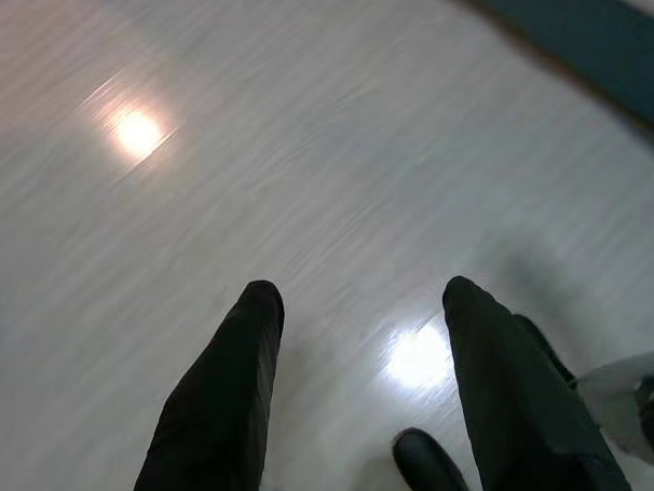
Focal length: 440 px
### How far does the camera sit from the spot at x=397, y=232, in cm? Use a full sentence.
Measured from the camera, the spot at x=397, y=232 is 65.2 centimetres away.

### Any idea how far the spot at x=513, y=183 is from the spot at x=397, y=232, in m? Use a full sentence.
Taking depth into account, the spot at x=513, y=183 and the spot at x=397, y=232 are 0.186 metres apart.

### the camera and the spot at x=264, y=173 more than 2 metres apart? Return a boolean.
False

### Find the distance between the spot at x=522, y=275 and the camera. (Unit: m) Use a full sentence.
Looking through the camera, the spot at x=522, y=275 is about 0.611 metres away.

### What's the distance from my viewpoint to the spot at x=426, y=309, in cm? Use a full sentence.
In this image, the depth of the spot at x=426, y=309 is roughly 61.7 centimetres.

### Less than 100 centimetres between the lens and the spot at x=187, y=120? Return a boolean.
True

